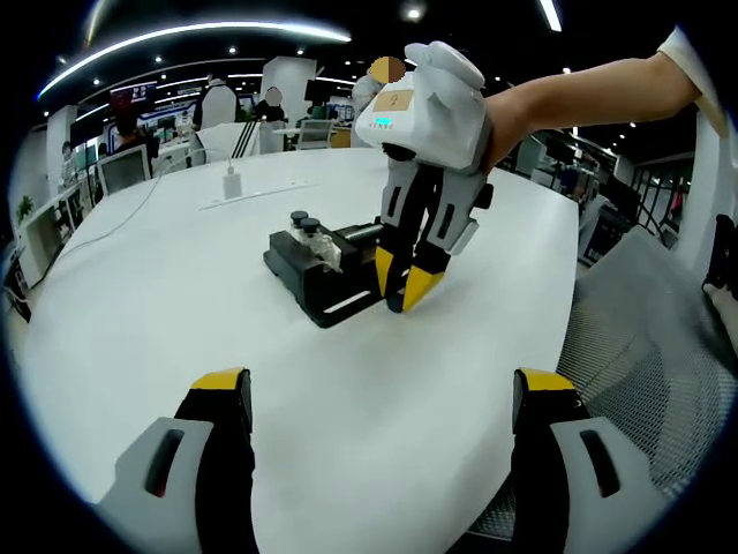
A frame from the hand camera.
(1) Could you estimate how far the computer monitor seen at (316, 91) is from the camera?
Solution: 317.4 centimetres.
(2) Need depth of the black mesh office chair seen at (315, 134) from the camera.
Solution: 284.7 centimetres.
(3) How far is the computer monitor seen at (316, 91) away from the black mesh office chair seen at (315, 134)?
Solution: 118.5 centimetres.
